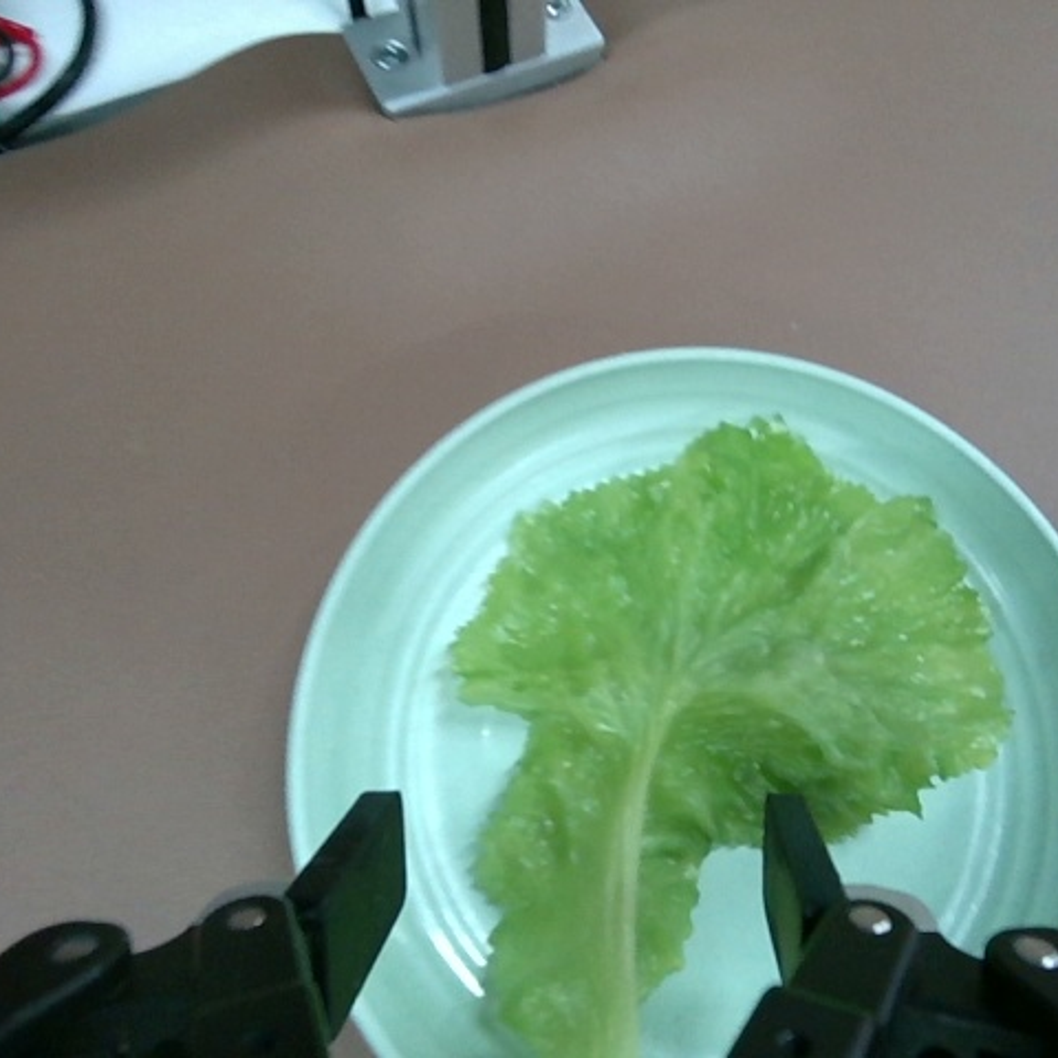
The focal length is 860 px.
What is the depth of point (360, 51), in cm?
27.4
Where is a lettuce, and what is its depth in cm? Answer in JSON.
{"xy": [713, 629], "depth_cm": 20.8}
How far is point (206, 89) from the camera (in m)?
0.27
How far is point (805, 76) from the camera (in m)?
0.30
